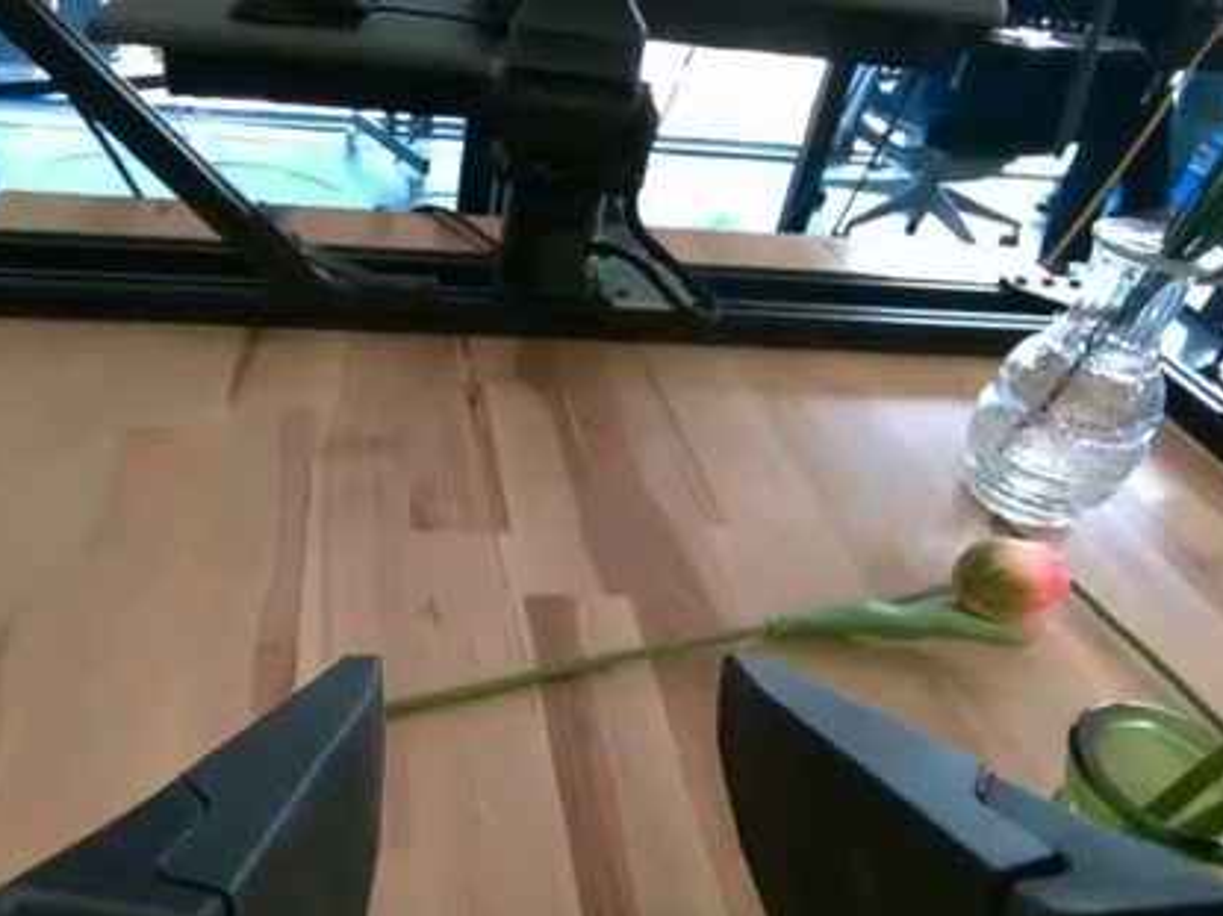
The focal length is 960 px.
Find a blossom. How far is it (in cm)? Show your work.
Location: (1009, 569)
Edges: (1010, 540), (1010, 622)
Size in the image = 622 − 540 = 82 px
True size ≈ 3.5 cm
Distance = focal length × true size / size in the image = 960 × 3.5 / 82 = 41.0 cm
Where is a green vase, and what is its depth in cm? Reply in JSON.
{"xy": [1136, 740], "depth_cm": 18.3}
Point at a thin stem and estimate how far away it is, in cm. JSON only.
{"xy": [1218, 820], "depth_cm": 16.7}
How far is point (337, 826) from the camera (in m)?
0.08
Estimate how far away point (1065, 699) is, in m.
0.37
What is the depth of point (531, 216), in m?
0.54
